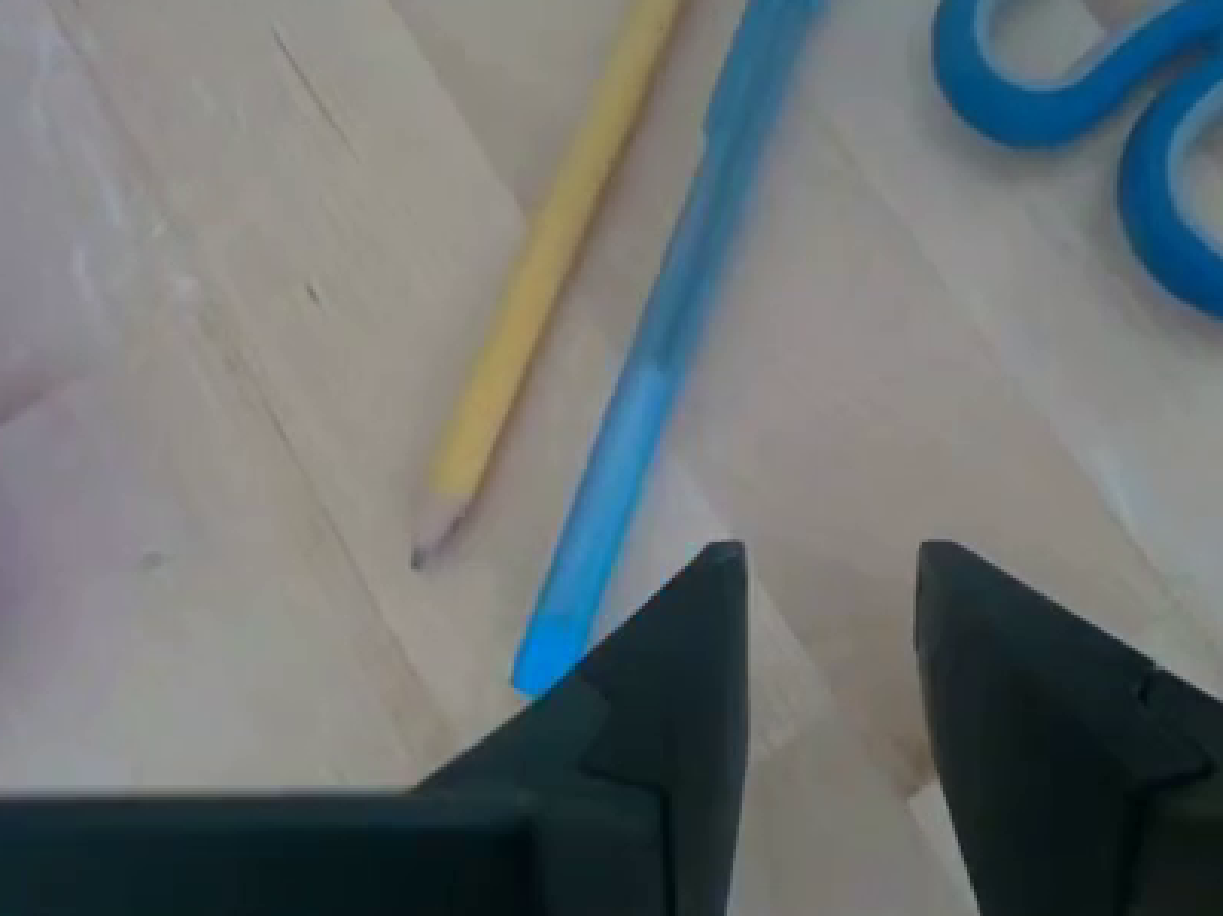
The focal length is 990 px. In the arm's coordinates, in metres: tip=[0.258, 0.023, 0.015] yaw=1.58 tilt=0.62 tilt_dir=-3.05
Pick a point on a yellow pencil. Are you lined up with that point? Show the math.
Yellow pencil: at (564, 217)
Where the gripper would land if lowered vertically: (847, 615)
Gap right in the image ≈ -0.039 m
Gap up in the image ≈ 0.056 m
Image right, in the arm's axes = (cos(yaw), sin(yaw)) = (cos(1.58), sin(1.58)) = (-0.009, 1.000)
Image up, in the arm's axes = (-sin(yaw), cos(yaw)) = (-1.000, -0.009)
Move = gap right × image right + gap up × image up = -0.039 × (-0.009, 1.000) + 0.056 × (-1.000, -0.009) = (-0.056, -0.040) m
Goal = tip + move = (0.258, 0.023) + (-0.056, -0.040) = (0.202, -0.017) m
Distance to move = √((-0.056)² + (-0.040)²) = 0.069 m
Lined up (within 0.02 m)? 0.069 ≥ 0.02, so no
